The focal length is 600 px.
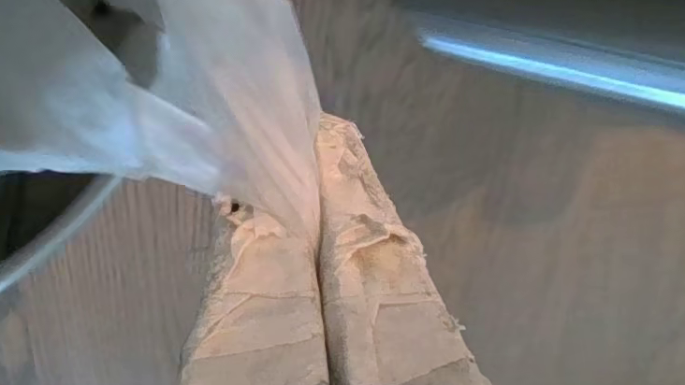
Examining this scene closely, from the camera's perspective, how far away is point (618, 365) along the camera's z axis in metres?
0.72

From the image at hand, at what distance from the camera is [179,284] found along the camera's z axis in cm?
52.5

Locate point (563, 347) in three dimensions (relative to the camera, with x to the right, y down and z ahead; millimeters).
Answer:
(233, 166, 701)

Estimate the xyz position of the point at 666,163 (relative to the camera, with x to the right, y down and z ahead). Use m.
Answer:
(0.318, -0.030, 0.655)

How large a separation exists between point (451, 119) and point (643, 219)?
246mm

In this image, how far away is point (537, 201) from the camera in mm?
628

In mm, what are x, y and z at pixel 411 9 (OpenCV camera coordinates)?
(54, -149, 500)

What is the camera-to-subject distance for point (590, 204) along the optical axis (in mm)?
648

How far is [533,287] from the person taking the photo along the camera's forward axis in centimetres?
65.9

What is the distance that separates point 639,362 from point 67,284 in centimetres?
61.1

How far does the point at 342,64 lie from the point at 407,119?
3.17 inches

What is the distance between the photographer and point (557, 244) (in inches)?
25.57

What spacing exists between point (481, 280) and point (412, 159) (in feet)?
0.52

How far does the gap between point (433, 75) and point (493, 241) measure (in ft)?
0.60

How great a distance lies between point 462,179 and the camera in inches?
23.24

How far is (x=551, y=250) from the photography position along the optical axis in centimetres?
65.0

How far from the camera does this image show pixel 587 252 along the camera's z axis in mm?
665

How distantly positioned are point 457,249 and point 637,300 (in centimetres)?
22.4
